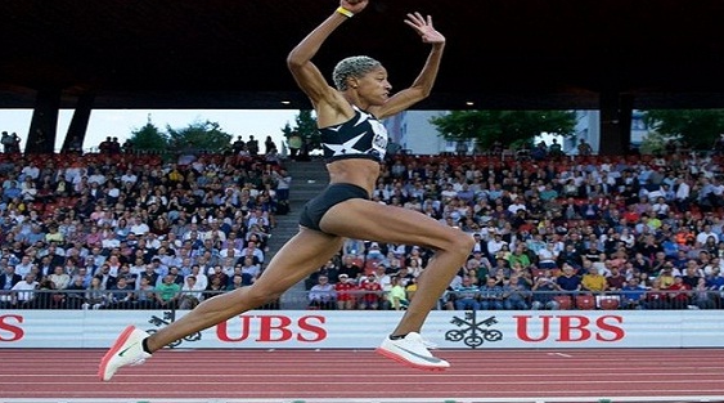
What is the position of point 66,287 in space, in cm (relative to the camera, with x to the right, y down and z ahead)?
(-619, 180, 2019)

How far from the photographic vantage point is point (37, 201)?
82.9ft

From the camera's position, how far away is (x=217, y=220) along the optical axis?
22.8 metres

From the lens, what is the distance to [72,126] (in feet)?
111

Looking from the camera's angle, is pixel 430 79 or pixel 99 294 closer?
pixel 430 79

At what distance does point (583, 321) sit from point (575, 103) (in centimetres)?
1669

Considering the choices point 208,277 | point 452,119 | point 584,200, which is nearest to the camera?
point 208,277

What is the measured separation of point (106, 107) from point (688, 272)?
24.1 meters

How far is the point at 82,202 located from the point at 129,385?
12905mm

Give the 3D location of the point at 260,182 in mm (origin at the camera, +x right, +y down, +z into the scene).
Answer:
(-2735, -520, 25826)

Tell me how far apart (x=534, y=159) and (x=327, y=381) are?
54.9ft

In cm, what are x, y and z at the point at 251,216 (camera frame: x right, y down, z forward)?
(-267, 37, 2314)

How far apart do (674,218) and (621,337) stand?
4991 mm

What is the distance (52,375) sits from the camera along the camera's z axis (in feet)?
46.4

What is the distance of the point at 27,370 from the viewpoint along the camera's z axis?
49.5ft

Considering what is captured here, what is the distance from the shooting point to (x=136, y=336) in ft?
22.5

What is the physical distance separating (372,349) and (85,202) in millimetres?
9435

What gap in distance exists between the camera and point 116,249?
71.2 ft

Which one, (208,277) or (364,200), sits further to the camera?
(208,277)

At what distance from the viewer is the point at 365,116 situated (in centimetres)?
630

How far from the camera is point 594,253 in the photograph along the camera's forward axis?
2090 centimetres

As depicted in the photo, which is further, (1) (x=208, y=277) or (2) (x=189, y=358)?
(1) (x=208, y=277)

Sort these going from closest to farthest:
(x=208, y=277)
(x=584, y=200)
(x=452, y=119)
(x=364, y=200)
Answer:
1. (x=364, y=200)
2. (x=208, y=277)
3. (x=584, y=200)
4. (x=452, y=119)
